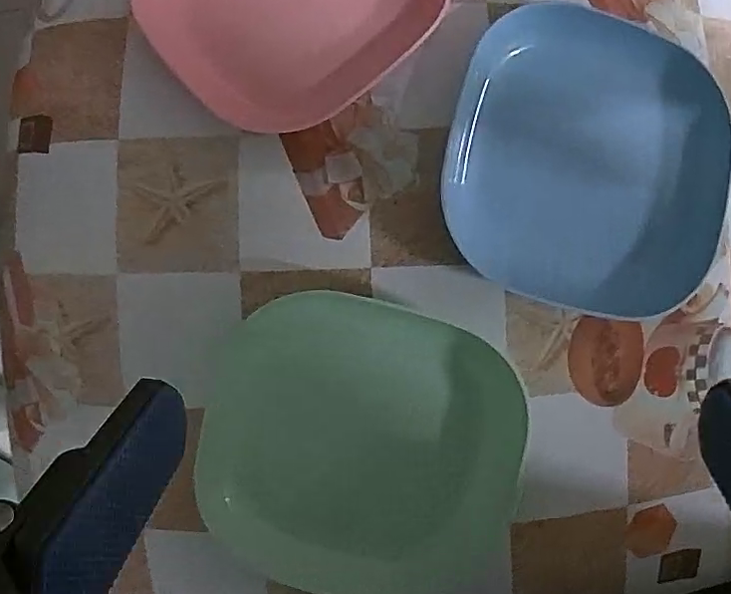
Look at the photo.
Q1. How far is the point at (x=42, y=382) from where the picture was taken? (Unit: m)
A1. 0.294 m, roughly.

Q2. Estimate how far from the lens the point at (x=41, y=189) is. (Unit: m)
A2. 0.290 m, roughly.

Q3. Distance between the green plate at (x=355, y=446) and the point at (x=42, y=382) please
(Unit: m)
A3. Roughly 0.168 m.

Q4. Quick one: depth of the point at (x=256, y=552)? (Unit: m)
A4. I'd estimate 0.296 m.

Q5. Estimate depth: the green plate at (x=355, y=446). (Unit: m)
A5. I'd say 0.292 m.

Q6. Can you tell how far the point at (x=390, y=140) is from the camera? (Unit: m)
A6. 0.289 m.

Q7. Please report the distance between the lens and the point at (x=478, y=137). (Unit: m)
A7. 0.287 m, roughly.

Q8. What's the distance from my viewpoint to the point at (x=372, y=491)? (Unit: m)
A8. Estimated at 0.294 m.

